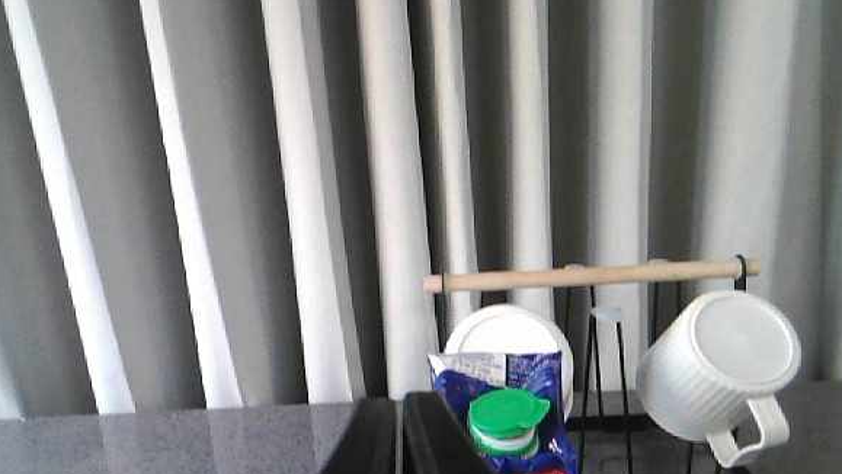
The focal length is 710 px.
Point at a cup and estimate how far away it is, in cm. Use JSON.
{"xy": [726, 355], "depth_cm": 46.3}
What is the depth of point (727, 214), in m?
0.65
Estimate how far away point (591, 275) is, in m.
0.54
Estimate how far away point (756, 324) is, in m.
0.47
